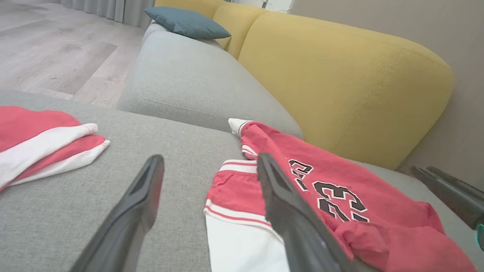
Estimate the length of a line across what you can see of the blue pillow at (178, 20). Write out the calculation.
Real size ≈ 66.1 cm
Opposite edges: (144, 10), (230, 36)
Size in the image = √((230 - 144)² + (36 - 10)²) = 90 px
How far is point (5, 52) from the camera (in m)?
1.320
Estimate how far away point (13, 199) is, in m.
0.205
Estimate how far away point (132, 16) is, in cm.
332.7
